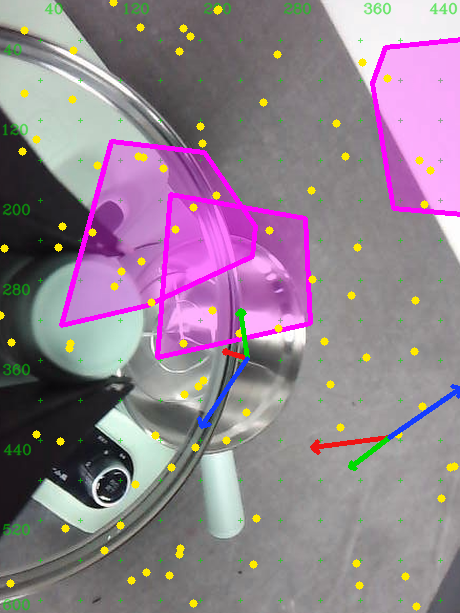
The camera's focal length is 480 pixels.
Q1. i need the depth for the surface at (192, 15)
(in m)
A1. ~0.465 metres.

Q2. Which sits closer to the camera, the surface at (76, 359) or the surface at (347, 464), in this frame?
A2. The surface at (76, 359).

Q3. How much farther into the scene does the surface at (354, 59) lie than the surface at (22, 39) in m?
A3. ~0.447 metres.

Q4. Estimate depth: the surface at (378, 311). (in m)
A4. ~0.632 metres.

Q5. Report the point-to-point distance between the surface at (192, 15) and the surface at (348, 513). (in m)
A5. ~0.604 metres.

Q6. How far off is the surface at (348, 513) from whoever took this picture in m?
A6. ~0.623 metres.

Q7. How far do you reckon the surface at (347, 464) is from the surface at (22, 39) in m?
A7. ~0.595 metres.

